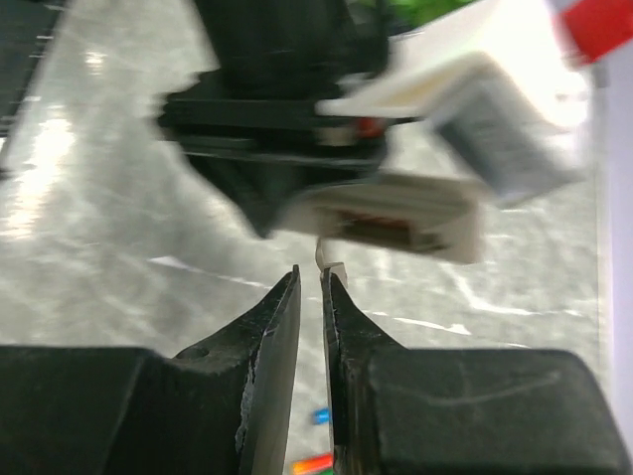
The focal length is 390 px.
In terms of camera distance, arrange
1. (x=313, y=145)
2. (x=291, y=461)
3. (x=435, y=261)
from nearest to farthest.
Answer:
1. (x=313, y=145)
2. (x=291, y=461)
3. (x=435, y=261)

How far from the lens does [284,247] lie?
13.18 inches

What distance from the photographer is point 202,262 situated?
0.30 m

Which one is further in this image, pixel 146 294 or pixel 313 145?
pixel 146 294

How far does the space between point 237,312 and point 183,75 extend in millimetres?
197

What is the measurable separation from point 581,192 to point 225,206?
542 millimetres

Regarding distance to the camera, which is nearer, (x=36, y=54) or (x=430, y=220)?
(x=430, y=220)

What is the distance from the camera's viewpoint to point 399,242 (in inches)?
7.53

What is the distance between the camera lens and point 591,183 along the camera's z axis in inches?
23.32

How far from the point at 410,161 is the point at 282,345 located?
0.35 m

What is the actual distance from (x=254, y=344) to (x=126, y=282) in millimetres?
226

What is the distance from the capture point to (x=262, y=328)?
0.09 m

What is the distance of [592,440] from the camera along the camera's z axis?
28mm

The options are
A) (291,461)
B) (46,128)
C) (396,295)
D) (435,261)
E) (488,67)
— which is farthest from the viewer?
(435,261)

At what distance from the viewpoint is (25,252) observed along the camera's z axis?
0.25 m

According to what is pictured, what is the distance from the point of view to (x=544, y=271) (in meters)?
0.50

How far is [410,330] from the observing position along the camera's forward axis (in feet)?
1.26

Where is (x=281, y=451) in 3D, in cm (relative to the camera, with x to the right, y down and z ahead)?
(-1.0, 6.2, 11.3)

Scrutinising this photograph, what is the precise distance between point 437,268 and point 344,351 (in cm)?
35.8

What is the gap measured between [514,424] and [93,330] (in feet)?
0.94

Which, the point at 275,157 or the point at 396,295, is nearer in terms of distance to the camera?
the point at 275,157

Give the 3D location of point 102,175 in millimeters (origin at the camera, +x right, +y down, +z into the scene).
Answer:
(-152, -44, 278)

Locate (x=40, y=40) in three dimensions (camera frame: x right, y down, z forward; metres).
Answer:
(-0.192, -0.137, 0.272)
